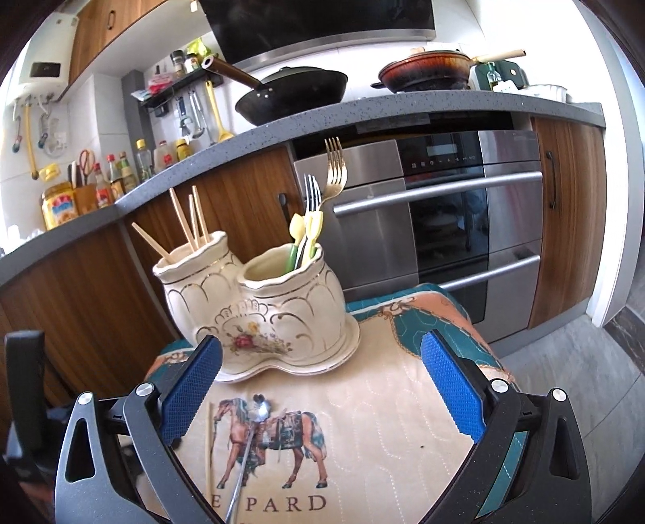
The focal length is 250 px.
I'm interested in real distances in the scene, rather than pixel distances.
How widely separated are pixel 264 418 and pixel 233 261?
15.0cm

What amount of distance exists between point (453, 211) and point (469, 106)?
0.225 metres

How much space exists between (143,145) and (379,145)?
85.9cm

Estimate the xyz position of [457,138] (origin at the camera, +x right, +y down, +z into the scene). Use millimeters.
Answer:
(269, -254, 394)

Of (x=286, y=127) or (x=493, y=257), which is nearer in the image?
(x=286, y=127)

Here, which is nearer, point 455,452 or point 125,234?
point 455,452

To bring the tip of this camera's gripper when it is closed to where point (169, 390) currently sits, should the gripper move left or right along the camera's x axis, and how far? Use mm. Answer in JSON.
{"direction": "left", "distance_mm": 53}

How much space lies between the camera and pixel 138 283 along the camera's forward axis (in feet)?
1.679

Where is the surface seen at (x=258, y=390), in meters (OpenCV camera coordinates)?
(-0.066, 0.127, 0.226)

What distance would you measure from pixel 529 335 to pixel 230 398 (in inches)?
34.89

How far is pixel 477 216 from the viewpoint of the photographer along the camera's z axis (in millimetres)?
456

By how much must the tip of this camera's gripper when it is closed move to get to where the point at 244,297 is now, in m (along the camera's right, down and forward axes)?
(-0.068, -0.010, 0.074)

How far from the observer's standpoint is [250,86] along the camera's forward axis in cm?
45.5

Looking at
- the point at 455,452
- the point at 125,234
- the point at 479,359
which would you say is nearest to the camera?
the point at 455,452

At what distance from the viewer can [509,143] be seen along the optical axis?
1.248ft

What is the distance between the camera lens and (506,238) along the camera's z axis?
47.1cm

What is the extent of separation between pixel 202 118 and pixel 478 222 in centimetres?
104.9

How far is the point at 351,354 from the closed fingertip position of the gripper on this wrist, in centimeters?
10.6

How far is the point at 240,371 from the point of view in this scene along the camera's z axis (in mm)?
230

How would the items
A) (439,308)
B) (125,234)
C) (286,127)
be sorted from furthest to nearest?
(125,234), (286,127), (439,308)

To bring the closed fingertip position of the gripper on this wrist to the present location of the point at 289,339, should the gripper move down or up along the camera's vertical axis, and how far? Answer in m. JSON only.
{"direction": "down", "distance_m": 0.023}

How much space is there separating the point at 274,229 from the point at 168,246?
0.268 m

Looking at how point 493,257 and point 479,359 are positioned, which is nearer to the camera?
point 479,359

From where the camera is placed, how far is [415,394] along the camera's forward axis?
0.177 meters

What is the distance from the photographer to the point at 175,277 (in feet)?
0.599

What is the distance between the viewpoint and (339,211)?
0.420m

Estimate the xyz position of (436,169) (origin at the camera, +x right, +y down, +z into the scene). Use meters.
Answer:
(0.223, -0.190, 0.423)
